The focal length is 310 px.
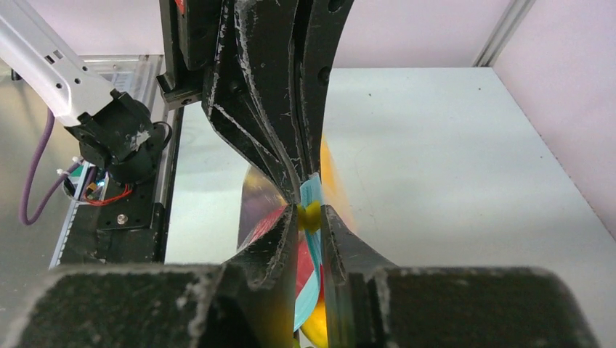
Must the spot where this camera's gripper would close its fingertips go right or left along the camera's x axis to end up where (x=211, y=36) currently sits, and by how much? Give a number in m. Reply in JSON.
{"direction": "left", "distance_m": 0.038}

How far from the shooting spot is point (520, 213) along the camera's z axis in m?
0.521

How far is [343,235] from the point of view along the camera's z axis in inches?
4.06

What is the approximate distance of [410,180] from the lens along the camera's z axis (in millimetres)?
540

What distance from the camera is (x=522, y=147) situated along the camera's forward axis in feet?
2.001

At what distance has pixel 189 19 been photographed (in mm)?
109

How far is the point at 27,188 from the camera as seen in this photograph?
348 millimetres

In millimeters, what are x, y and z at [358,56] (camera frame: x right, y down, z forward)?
(113, -282, 736)

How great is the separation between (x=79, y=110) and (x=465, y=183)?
1.892 ft

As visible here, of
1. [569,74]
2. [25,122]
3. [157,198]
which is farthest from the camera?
[569,74]

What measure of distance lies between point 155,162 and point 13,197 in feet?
0.667

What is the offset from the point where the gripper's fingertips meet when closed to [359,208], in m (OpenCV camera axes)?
(0.078, 0.036, 0.351)

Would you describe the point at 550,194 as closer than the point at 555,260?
No

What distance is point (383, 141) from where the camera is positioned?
0.586 m

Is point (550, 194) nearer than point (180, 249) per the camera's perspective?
No

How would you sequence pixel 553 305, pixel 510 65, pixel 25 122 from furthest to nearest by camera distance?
1. pixel 510 65
2. pixel 25 122
3. pixel 553 305

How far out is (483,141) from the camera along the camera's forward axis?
0.609 metres

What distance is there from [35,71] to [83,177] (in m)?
0.211

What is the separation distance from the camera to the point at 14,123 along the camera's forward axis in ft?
1.754

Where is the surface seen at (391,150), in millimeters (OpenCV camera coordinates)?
(150, -46, 575)

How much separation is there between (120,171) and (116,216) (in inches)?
2.58

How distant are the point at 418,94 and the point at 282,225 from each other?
63.7cm

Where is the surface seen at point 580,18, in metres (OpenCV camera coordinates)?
(0.483, -0.281, 0.554)

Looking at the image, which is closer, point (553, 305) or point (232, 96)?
point (553, 305)

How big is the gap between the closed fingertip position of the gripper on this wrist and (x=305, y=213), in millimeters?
7

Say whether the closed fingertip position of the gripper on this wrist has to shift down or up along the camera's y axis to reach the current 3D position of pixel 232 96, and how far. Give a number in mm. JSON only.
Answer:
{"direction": "up", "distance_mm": 57}

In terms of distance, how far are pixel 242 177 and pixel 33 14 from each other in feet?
1.018
